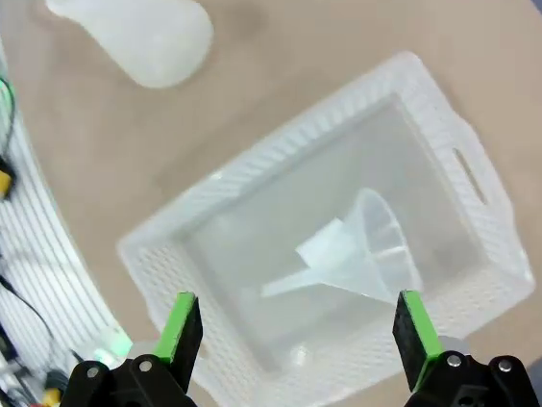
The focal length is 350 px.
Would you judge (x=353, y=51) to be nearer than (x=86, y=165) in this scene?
Yes

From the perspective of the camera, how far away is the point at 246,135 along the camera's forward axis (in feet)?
1.091

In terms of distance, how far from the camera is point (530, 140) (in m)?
0.273

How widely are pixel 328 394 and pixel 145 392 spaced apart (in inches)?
9.13

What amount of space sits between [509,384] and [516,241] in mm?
195

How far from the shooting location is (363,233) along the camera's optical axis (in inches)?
12.46

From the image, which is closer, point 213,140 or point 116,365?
point 213,140

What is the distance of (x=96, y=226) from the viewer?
0.380 metres

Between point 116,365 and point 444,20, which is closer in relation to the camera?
point 444,20

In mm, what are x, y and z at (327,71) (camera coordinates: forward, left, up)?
(311, -52, 125)

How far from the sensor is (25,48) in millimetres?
397

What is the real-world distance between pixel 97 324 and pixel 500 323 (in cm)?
63.0

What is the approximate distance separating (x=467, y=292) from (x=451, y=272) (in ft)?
0.104

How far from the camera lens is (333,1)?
303 millimetres

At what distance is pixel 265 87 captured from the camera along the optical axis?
0.325 m

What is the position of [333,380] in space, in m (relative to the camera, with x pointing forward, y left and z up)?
(0.280, -0.055, -0.158)

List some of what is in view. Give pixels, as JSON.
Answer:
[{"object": "clear funnel", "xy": [371, 251]}]

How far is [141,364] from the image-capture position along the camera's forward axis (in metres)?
0.090
